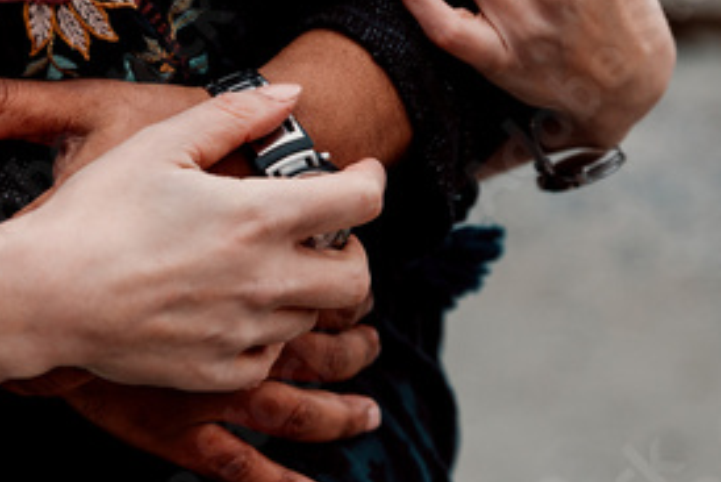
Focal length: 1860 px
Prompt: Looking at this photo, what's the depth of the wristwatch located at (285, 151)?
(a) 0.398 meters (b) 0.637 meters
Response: (b)

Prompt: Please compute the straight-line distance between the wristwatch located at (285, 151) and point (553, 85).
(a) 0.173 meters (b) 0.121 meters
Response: (b)

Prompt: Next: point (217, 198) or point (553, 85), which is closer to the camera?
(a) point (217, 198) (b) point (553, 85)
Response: (a)

